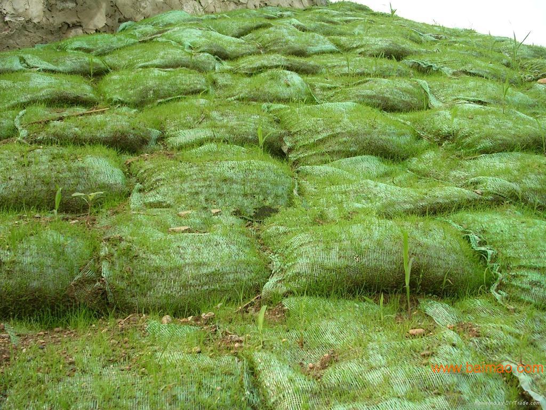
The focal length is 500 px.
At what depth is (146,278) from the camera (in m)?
2.18

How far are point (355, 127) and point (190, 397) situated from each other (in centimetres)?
237

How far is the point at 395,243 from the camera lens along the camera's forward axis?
227 centimetres

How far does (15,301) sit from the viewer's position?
207 centimetres

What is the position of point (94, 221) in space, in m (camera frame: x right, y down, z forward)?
(-0.95, 0.09, 2.63)

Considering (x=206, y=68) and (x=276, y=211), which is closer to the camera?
(x=276, y=211)

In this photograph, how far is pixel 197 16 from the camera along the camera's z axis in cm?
709

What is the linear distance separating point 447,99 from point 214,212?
2664mm

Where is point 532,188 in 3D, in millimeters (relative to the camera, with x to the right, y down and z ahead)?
(1535, -96, 2945)

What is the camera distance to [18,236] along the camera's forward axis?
2215 mm

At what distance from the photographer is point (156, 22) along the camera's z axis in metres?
6.71

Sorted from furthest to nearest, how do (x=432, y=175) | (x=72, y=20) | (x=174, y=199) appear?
(x=72, y=20) > (x=432, y=175) > (x=174, y=199)

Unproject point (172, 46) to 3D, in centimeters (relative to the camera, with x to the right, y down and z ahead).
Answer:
(-108, -170, 536)

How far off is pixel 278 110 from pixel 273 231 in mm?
1601

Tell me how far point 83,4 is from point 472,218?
18.9 ft

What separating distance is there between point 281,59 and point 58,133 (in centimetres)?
249

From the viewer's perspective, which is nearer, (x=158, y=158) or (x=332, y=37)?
(x=158, y=158)

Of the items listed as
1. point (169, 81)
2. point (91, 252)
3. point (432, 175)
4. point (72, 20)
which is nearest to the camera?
point (91, 252)

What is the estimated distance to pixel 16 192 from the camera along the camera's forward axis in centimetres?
266

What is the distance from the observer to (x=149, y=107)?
405cm

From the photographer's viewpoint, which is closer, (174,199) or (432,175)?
(174,199)

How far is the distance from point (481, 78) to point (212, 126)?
295 cm

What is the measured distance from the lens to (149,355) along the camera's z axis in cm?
182
